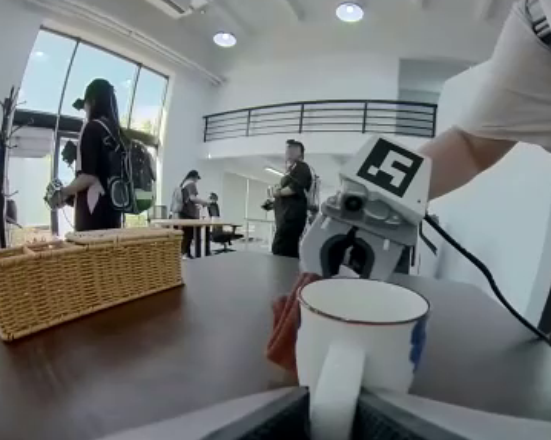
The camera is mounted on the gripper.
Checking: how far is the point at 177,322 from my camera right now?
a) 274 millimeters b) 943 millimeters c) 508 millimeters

a

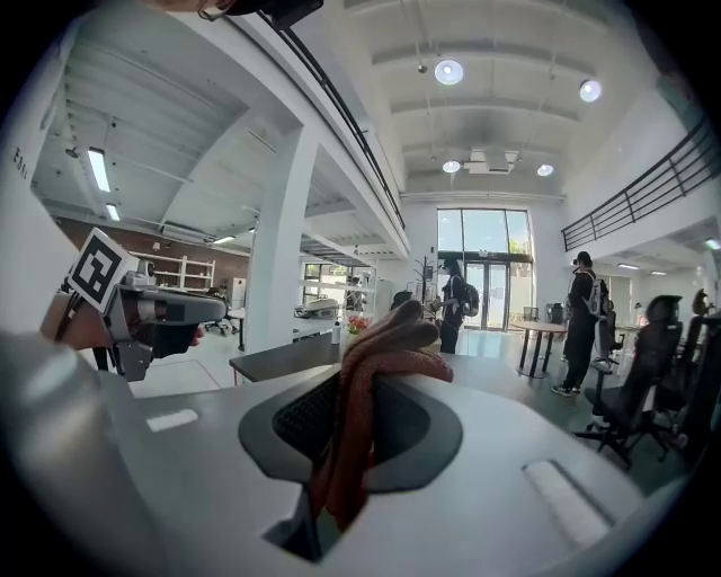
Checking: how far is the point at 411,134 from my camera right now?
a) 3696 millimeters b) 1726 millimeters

a

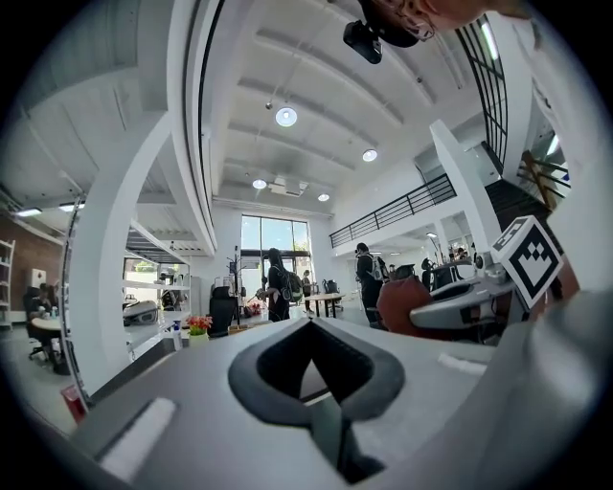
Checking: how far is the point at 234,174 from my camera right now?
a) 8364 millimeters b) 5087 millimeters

b

